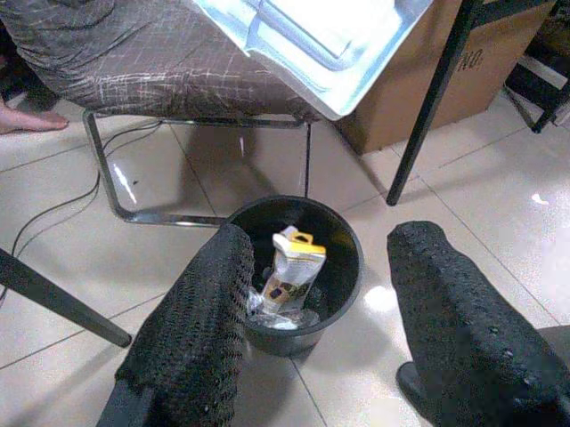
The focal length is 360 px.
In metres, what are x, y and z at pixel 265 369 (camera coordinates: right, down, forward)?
(-0.043, 0.311, 0.722)

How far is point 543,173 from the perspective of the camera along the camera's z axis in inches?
40.30

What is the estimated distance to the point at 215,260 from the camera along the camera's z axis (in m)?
0.079

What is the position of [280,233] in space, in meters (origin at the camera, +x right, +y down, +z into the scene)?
(-0.014, 0.038, 0.679)

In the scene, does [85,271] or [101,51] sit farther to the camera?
[85,271]

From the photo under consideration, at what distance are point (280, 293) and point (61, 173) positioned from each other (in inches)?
26.75

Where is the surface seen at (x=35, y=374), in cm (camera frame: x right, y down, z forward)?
(-48.2, 31.0, 69.3)

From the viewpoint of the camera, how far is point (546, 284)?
0.849 metres

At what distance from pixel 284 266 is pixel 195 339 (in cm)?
60.7

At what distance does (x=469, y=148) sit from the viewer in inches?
41.92

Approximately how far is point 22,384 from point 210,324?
2.767 feet

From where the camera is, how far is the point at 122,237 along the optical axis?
0.856m

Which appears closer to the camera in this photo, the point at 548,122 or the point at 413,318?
the point at 413,318

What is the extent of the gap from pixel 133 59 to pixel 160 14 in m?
0.146

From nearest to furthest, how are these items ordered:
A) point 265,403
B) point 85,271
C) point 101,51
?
point 101,51 < point 265,403 < point 85,271

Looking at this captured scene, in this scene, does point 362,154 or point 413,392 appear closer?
point 413,392

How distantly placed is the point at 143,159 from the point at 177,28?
0.428 metres

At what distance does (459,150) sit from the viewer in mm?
1057

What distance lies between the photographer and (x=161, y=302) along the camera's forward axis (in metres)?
0.070

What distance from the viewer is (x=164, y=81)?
22.52 inches

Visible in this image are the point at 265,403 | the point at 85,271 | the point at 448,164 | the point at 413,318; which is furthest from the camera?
the point at 448,164

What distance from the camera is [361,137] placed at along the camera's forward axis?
0.990 m

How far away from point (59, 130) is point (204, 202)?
48.4 centimetres
